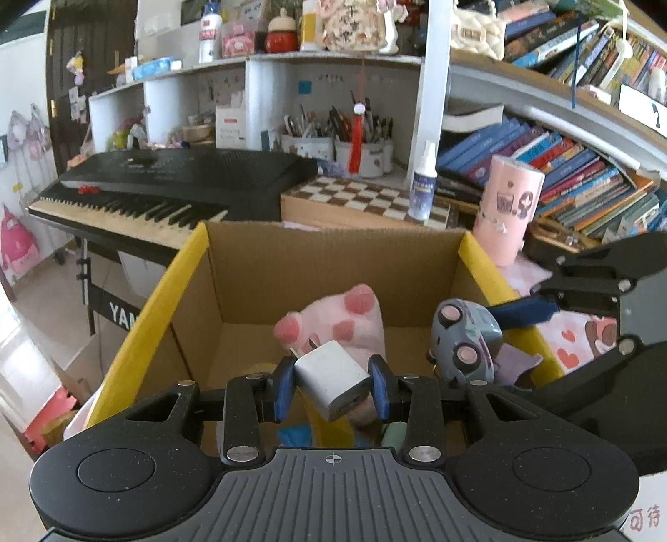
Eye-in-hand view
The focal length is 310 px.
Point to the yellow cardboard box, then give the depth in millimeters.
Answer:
(179, 283), 197 millimetres
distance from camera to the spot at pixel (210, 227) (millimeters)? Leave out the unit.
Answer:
249
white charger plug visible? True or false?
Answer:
True.
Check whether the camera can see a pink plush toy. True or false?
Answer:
True.
